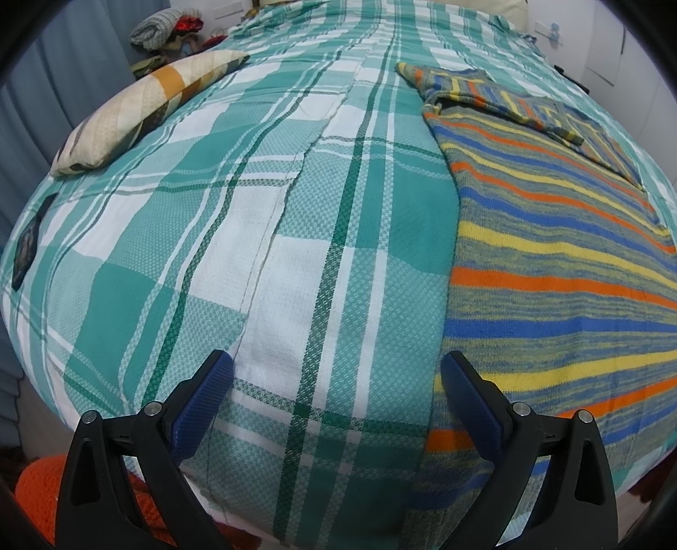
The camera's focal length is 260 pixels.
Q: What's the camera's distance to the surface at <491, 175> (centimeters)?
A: 14.9cm
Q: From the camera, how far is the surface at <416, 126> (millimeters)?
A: 183mm
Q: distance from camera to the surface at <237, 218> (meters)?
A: 0.140m
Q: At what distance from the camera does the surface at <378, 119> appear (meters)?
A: 0.189m
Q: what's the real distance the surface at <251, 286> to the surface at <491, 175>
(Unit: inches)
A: 6.7in
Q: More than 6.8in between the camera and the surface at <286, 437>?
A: no
